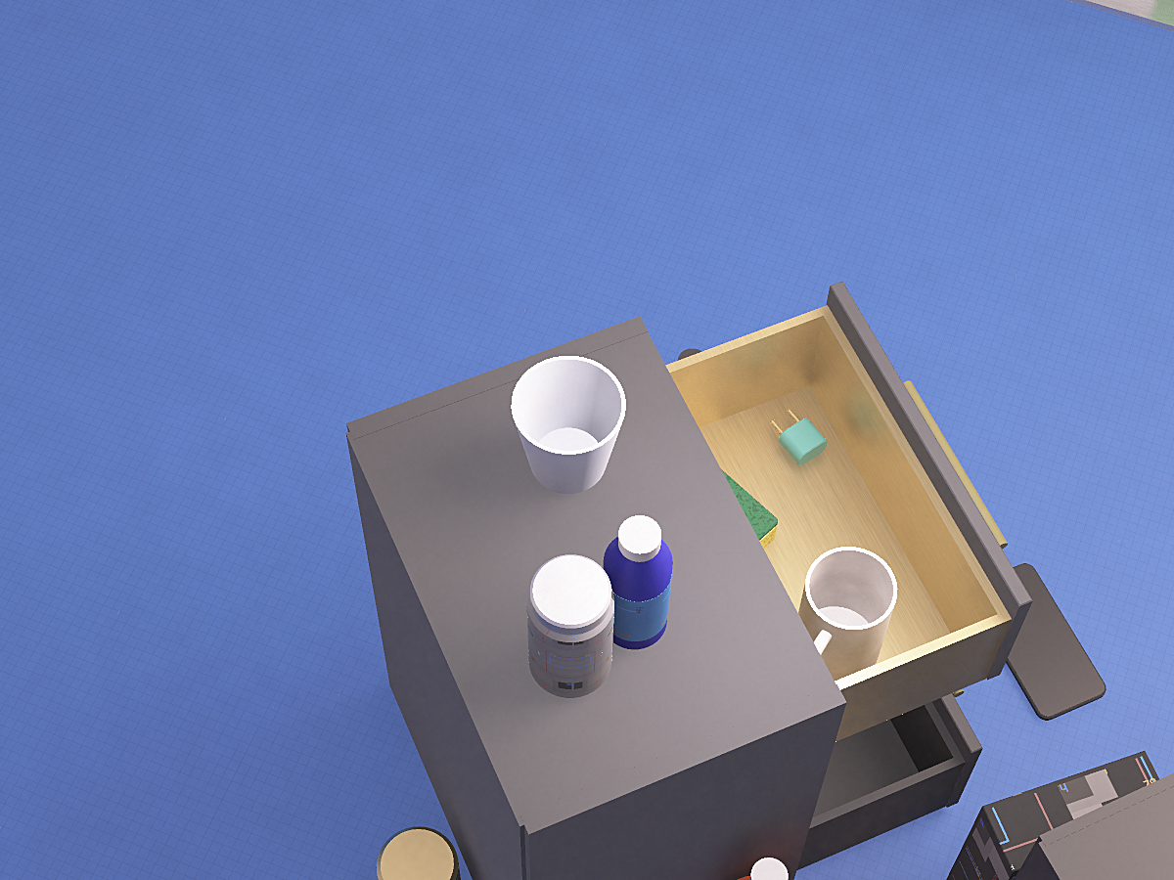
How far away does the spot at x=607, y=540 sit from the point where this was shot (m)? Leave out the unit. 1.66
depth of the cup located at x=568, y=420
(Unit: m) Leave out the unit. 1.70
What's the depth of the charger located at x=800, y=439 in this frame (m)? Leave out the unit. 1.87
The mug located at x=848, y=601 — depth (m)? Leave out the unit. 1.80
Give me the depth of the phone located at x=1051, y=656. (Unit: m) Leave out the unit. 2.16
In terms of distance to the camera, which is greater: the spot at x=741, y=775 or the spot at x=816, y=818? spot at x=816, y=818
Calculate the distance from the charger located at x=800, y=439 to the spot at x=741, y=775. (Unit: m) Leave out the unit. 0.35
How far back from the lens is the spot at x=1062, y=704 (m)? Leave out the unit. 2.13
